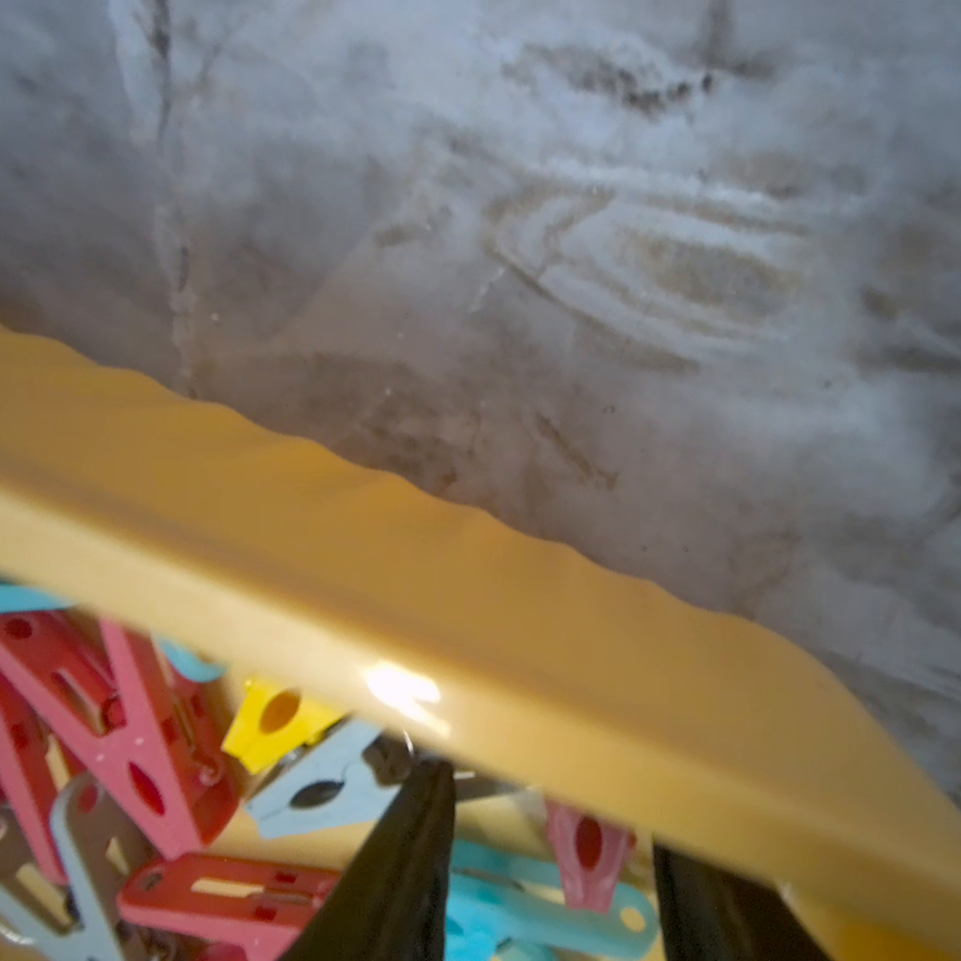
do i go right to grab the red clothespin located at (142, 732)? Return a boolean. False
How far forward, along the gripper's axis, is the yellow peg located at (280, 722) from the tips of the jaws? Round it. Something like 1 centimeter.
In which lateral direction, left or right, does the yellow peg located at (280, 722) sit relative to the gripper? From what I can see, left.
